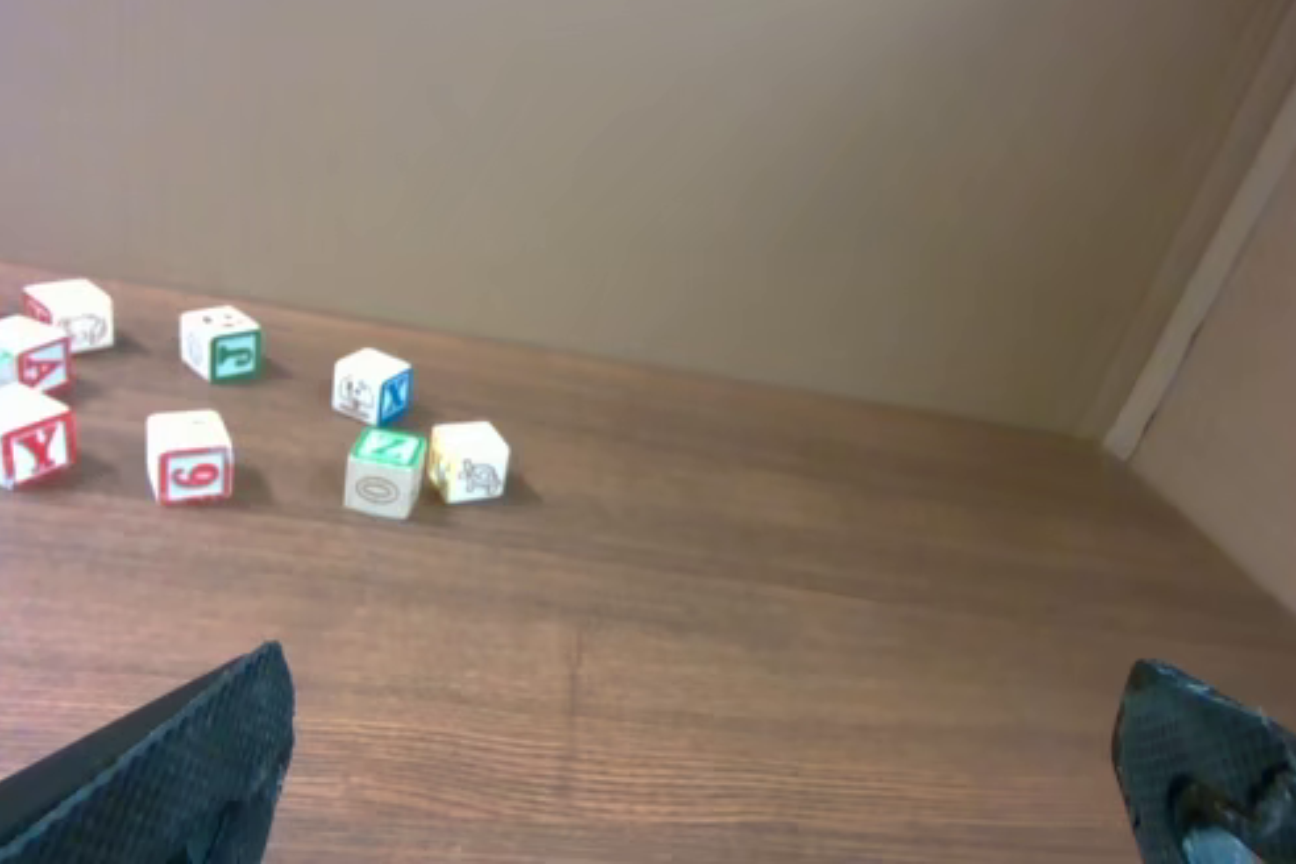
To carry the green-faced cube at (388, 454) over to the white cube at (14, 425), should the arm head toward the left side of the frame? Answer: Yes
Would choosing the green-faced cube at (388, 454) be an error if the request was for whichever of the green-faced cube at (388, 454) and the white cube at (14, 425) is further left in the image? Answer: Yes
